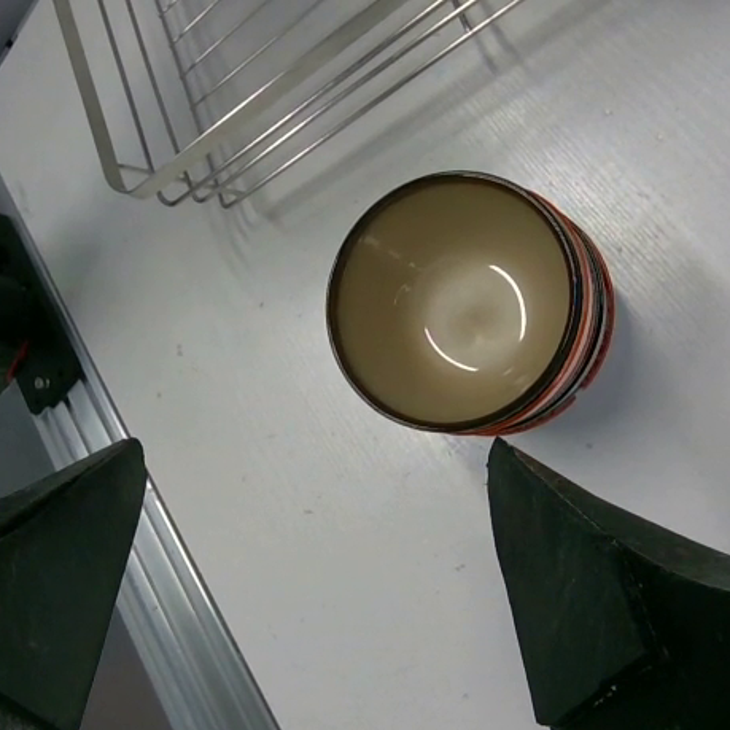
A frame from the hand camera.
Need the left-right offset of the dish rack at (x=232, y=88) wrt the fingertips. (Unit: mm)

Left by 75 mm

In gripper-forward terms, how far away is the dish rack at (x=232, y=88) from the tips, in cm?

38.7 cm

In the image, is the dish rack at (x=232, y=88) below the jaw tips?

No

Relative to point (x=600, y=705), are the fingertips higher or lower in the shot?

Higher

